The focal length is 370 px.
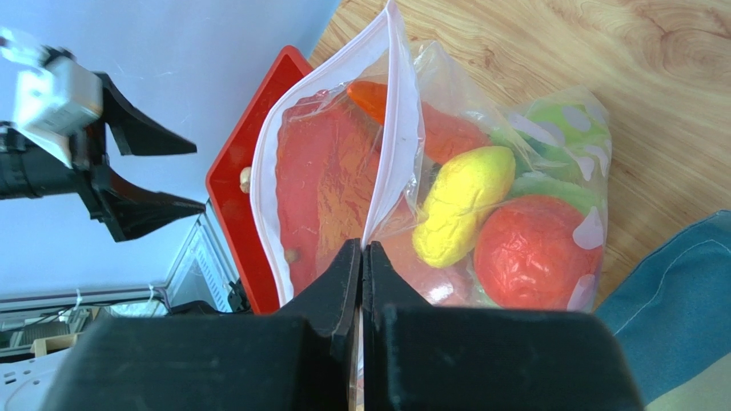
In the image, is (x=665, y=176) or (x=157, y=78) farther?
(x=157, y=78)

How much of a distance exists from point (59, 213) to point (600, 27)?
33.00 inches

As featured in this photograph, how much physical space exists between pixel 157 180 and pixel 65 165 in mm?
422

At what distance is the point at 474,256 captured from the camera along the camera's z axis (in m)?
0.233

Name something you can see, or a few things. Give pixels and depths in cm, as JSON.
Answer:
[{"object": "zip-top bag", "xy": [326, 171], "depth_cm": 18.0}]

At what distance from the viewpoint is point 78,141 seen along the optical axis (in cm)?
28.9

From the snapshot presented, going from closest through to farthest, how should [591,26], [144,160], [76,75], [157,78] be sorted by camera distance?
[76,75], [591,26], [157,78], [144,160]

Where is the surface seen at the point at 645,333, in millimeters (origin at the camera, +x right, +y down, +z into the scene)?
(184, 84, 235)

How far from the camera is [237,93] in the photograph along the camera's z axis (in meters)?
0.664

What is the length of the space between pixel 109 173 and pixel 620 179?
1.466 ft

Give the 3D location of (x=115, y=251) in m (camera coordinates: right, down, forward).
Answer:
(-0.510, 0.098, 0.757)

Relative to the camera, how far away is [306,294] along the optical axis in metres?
0.090

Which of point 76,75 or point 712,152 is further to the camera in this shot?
point 712,152

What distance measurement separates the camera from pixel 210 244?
77.6 centimetres

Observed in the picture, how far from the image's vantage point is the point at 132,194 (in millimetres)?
323

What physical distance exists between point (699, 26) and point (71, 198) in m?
0.864

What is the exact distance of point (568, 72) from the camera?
0.364 metres

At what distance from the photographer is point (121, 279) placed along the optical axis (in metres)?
0.815
